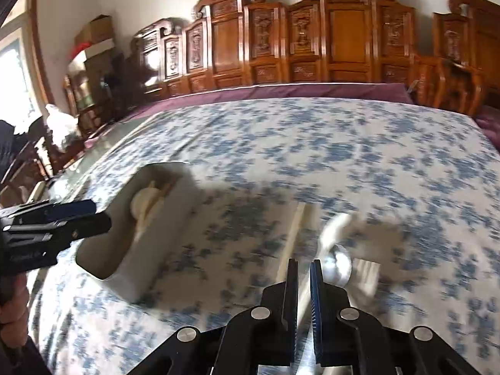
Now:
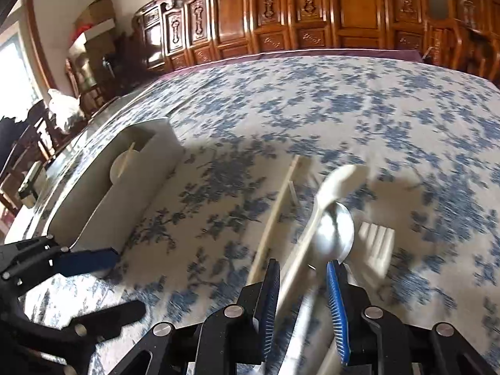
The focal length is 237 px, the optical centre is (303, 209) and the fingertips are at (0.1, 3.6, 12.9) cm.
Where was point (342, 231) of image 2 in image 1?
[341, 266]
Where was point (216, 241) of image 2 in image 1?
[242, 273]
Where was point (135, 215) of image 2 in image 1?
[164, 249]
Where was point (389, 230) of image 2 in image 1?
[376, 264]
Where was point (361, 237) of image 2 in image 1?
[353, 268]
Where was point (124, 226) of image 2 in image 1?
[155, 259]
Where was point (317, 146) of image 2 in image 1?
[317, 194]
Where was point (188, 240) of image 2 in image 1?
[218, 272]
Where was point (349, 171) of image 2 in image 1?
[346, 219]
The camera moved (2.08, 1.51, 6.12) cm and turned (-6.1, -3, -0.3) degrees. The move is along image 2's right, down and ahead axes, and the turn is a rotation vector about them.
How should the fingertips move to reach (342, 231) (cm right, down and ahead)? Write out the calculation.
Same point in image 1: (341, 266)
Lens distortion: too large to triangulate
Depth ≈ 15.7 cm
Right of the camera = (x - centre x) × depth / focal length = (342 - 303) × 15.7 / 237 = 2.6 cm
Down from the camera = (y - centre y) × depth / focal length = (231 - 209) × 15.7 / 237 = 1.5 cm
Offset = (right, down, depth) - fingertips = (2.6, 1.5, 15.7) - (0.1, 3.6, 12.9) = (2.5, -2.1, 2.8) cm
If I closed now, would that point be between the fingertips? no
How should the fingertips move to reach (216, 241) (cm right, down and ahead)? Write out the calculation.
Same point in image 1: (242, 273)
Lens distortion: small
Without the rotation = (242, 273) rotated by (6.1, 3, 0.3) degrees = (256, 246)
Shift in x = 256 - 216 = 40 px
Pixels from centre = 256 - 303 = -47 px
Depth = (focal length × move right - pixels from centre × move ahead) / shift = (237 × 2.08 - (-47) × 6.12) / 40 = (492.96 - (-287.64)) / 40 = 780.6 / 40 = 19.5 cm
Right of the camera ≈ -7.5 cm
Down from the camera ≈ 2.8 cm
Offset = (right, down, depth) - fingertips = (-7.5, 2.8, 19.5) - (0.1, 3.6, 12.9) = (-7.6, -0.8, 6.6) cm
If I closed now, would that point be between the fingertips? no
